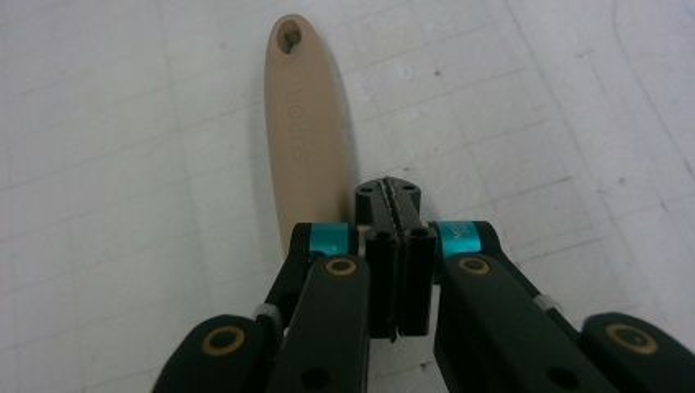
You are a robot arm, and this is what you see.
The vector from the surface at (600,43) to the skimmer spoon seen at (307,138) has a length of 100 mm.
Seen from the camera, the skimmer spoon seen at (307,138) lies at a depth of 102 mm.
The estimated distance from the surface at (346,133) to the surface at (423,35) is 45 mm.
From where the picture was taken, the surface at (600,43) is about 114 mm away.
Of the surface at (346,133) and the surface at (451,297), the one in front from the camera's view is the surface at (451,297).
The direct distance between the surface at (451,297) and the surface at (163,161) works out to 111 mm.
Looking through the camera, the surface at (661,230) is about 99 mm away.
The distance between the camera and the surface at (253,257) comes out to 114 mm.
